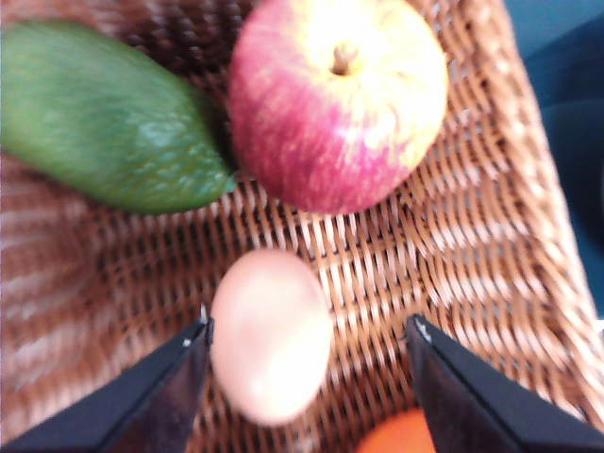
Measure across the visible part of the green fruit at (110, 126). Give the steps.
Real size ≈ 4.7 cm
Edges: (79, 190), (145, 54)
Size in the image = √((145 - 79)² + (190 - 54)²) = 151 px
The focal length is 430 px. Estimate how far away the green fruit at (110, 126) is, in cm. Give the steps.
Distance = focal length × real size / size in the image = 430 × 4.7 / 151 = 13.4 cm
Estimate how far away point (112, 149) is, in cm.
12.7
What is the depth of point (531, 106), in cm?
14.4
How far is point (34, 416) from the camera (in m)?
0.13
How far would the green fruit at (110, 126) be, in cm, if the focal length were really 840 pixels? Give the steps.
Distance = focal length × real size / size in the image = 840 × 4.7 / 151 = 26.1 cm
